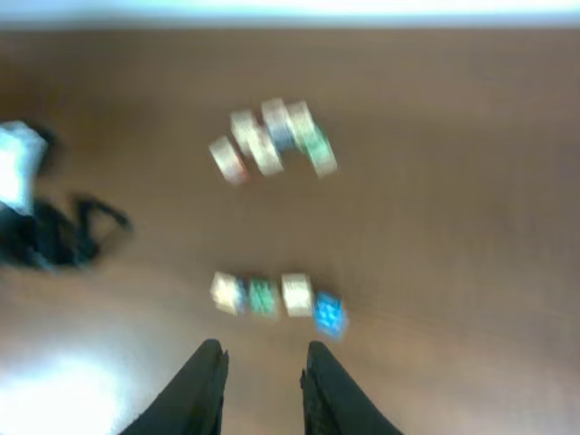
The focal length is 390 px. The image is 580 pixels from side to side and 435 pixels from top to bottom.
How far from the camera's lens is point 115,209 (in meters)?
0.616

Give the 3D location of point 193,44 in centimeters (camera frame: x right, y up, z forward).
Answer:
(-16.4, 29.6, 65.6)

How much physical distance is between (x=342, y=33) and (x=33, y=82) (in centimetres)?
60.7

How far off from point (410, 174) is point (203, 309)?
332 millimetres

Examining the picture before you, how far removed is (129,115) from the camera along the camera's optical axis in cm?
65.5

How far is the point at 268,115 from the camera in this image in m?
0.588

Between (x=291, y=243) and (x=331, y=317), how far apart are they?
0.373 feet

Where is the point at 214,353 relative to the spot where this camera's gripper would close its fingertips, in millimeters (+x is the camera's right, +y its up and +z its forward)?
(-9, 5, -10)

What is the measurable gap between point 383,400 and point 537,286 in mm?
214

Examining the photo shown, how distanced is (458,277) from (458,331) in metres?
0.062

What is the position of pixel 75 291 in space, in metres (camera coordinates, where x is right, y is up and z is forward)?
(-0.343, -0.119, 0.601)

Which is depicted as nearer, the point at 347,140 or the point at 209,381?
the point at 209,381

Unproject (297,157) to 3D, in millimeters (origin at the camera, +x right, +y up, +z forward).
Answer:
(10, 85, 560)

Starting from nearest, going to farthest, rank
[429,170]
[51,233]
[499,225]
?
1. [51,233]
2. [499,225]
3. [429,170]

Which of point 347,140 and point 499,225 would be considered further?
point 347,140

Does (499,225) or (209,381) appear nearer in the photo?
(209,381)

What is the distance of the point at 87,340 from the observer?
577 mm

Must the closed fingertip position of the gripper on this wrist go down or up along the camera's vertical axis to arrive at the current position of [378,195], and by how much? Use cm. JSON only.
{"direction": "up", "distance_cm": 6.4}

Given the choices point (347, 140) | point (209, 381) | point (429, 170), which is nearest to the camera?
point (209, 381)

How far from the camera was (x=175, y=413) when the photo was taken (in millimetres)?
59

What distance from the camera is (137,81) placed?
2.197 ft

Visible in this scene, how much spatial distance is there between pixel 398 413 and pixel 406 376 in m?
0.043

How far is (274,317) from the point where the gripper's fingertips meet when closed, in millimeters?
433

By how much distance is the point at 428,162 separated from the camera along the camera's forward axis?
515 millimetres

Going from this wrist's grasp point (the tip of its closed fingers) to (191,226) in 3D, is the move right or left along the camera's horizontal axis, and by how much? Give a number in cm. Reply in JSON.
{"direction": "left", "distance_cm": 14.0}

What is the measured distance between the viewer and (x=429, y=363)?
46.2cm

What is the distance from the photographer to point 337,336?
49.2 cm
